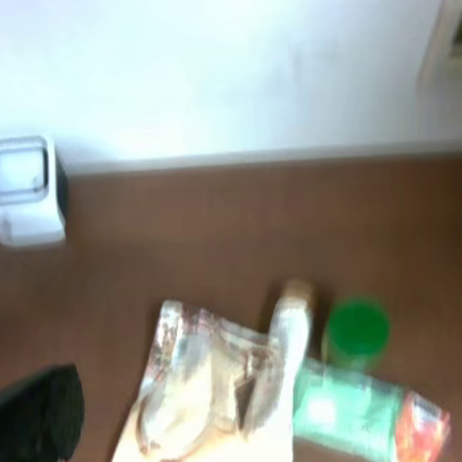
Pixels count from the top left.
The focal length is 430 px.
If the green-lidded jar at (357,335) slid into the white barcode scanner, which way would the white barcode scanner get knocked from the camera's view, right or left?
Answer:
left
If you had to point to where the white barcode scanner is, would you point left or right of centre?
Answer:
left
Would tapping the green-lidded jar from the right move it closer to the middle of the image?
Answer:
yes
